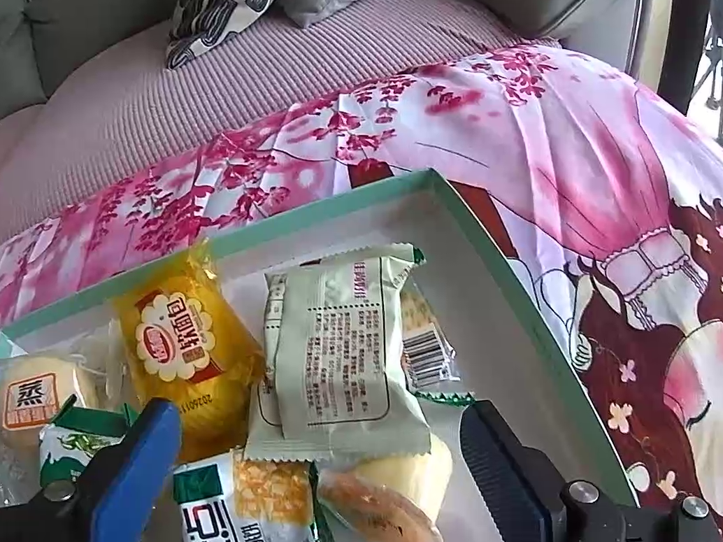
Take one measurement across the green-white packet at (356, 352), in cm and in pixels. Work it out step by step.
Actual span: about 4.5 cm
Endpoints: (275, 356), (402, 350)
Span in the image = sqrt((402 - 275)^2 + (356 - 350)^2) = 127 px
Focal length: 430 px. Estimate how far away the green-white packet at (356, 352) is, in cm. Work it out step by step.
Depth = focal length * actual span / span in the image = 430 * 4.5 / 127 = 15.2 cm
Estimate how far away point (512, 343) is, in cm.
17.1
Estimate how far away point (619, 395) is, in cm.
14.8
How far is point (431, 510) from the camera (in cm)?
12.1
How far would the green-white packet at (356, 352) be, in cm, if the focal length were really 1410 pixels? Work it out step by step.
Depth = focal length * actual span / span in the image = 1410 * 4.5 / 127 = 50.0 cm
